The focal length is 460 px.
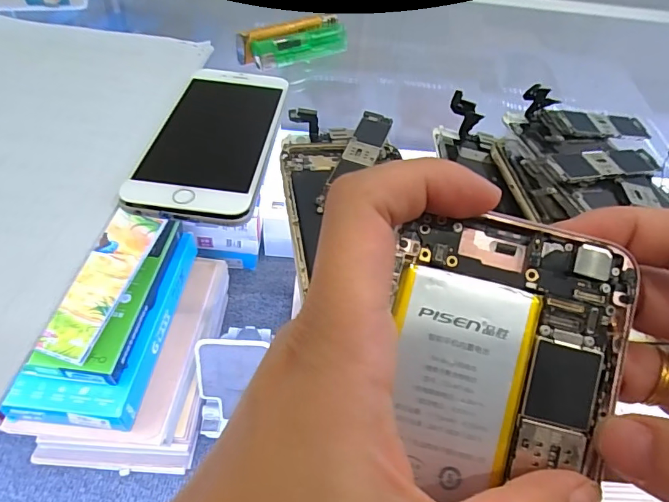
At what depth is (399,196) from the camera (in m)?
0.108

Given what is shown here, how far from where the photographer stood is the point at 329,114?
642mm

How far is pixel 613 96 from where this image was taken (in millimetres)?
771

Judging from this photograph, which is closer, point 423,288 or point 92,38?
point 423,288

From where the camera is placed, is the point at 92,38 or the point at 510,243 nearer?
the point at 510,243

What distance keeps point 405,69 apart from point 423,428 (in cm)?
78.3

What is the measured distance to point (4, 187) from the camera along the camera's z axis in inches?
9.12

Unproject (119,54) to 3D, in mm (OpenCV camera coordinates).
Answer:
(-151, -138, 323)

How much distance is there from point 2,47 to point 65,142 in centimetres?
12.4

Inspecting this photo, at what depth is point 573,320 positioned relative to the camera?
124 mm

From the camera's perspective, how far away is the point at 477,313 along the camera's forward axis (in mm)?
124

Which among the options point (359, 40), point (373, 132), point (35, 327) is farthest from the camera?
point (359, 40)

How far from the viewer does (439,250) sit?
125 millimetres

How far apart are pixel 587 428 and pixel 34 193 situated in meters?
0.255

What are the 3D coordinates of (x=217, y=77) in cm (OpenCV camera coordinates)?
(-7.7, -11.5, 30.3)

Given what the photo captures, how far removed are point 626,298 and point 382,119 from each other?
0.176m

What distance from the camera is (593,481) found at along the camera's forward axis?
0.115m

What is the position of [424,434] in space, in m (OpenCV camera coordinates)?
(0.024, 0.048, 0.121)

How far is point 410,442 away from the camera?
120 millimetres

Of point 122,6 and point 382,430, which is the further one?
point 122,6

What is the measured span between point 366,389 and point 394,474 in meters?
0.019

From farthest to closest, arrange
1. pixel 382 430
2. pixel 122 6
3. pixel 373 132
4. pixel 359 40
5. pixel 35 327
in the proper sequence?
pixel 359 40 → pixel 122 6 → pixel 373 132 → pixel 35 327 → pixel 382 430
